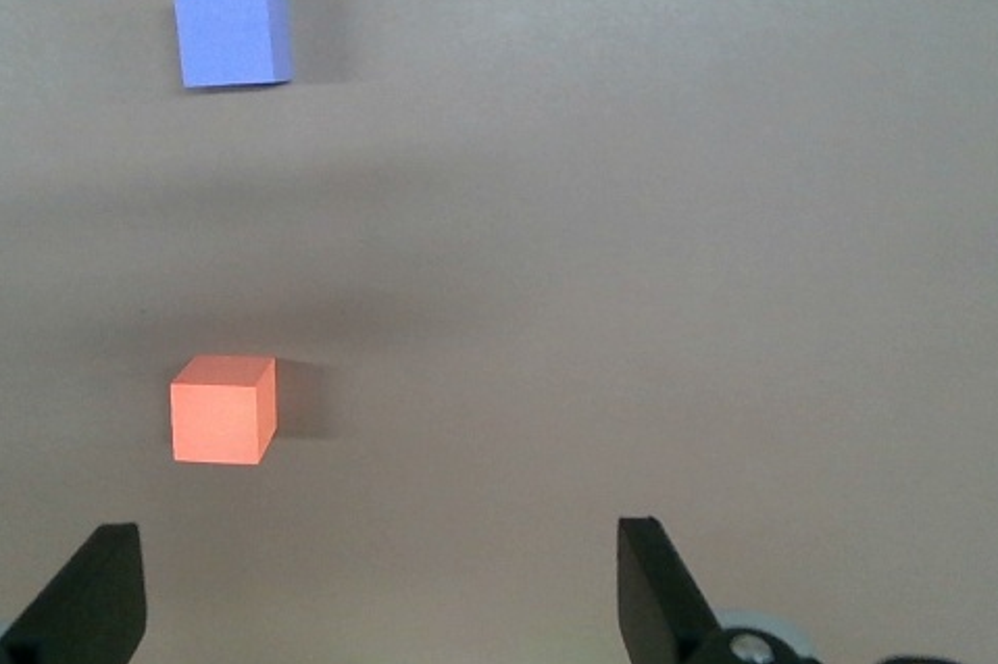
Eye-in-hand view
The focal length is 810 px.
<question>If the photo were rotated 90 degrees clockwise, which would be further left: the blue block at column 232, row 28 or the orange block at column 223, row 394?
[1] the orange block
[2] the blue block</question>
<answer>1</answer>
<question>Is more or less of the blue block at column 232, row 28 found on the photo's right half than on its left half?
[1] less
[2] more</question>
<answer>1</answer>
